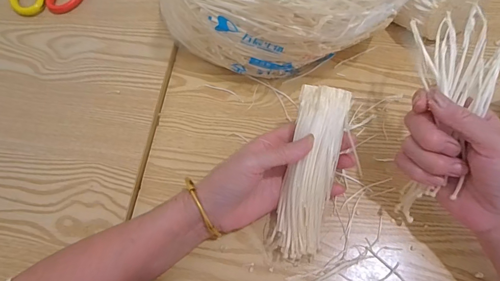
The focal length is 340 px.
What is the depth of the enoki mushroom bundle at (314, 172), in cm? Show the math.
Edge pixels: (329, 86), (291, 259)
True size ≈ 16.4 cm
Size in the image = sqrt((329 - 291)^2 + (259 - 86)^2) = 177 px
Distance = focal length * true size / size in the image = 340 * 16.4 / 177 = 31.5 cm
